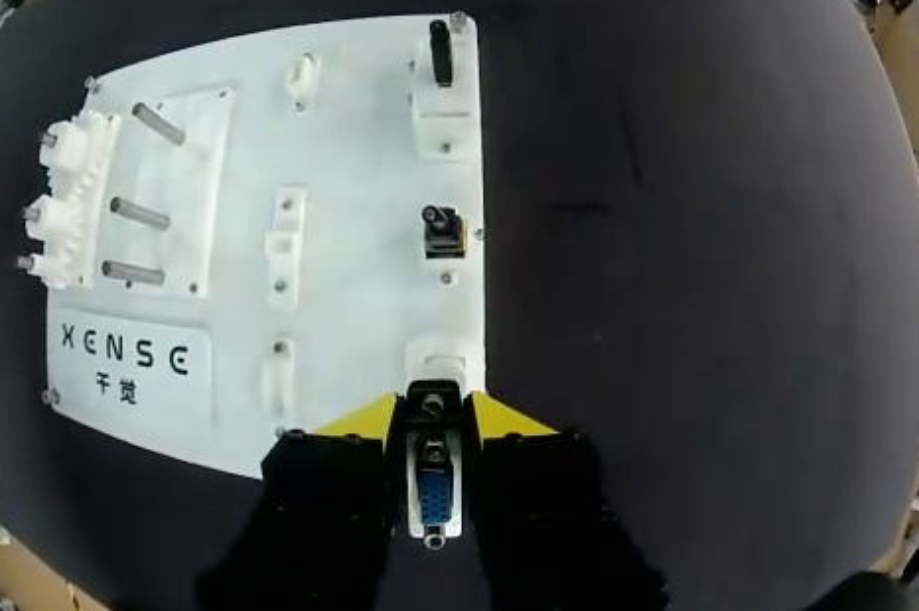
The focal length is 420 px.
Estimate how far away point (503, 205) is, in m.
0.201
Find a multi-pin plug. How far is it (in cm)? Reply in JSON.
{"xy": [430, 489], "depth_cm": 10.6}
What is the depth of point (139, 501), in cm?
17.1
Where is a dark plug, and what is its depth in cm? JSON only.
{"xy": [442, 231], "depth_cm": 17.2}
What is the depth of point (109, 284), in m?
0.188
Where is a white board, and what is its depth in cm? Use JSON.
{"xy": [217, 211], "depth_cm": 19.6}
